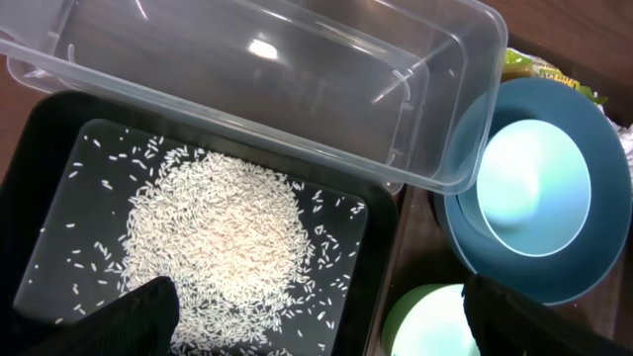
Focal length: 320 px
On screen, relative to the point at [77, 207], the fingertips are lower.
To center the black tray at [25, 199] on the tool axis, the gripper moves 21.0cm to the left and 4.1cm down.
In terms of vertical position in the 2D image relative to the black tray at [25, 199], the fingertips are further down.
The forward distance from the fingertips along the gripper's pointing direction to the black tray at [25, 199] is 12.7cm.
